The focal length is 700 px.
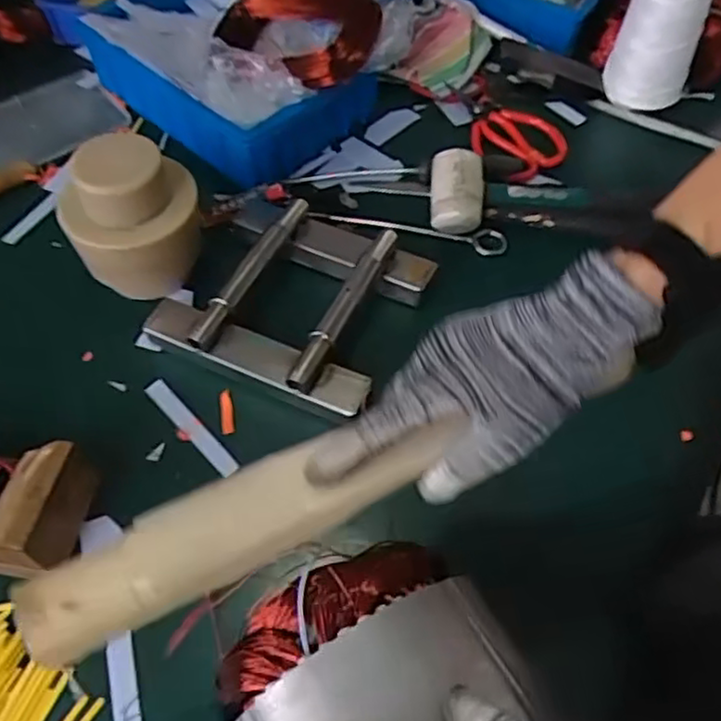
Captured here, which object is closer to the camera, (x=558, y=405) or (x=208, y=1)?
(x=558, y=405)

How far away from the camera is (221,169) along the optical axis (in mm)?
707

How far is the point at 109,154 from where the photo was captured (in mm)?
539

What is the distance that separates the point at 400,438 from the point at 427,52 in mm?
597

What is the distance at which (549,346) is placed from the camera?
1.129 feet

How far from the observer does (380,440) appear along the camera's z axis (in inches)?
13.27

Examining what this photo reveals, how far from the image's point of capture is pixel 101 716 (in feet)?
1.44

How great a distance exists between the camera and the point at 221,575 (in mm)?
328

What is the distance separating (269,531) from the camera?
0.33 m

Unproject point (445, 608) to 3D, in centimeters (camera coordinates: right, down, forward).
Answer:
(4.1, 12.1, 34.0)

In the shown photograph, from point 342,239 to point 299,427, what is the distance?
19.0 centimetres

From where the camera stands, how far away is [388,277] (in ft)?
2.00

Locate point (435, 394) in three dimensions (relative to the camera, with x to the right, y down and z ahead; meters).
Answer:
(0.037, 0.017, 0.344)

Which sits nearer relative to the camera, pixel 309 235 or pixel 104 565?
pixel 104 565

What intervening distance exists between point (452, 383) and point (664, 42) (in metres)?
0.57

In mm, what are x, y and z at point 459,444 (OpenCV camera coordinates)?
(49, 42, 348)

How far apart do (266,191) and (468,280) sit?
212 mm

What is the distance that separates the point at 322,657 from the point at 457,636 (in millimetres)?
65

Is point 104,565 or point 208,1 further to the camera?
point 208,1

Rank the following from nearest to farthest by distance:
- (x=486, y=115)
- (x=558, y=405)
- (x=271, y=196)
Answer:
(x=558, y=405) < (x=271, y=196) < (x=486, y=115)

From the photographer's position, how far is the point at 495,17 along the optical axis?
79.0cm

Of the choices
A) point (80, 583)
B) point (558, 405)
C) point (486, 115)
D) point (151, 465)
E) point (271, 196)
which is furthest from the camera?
point (486, 115)

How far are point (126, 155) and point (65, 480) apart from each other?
0.25m
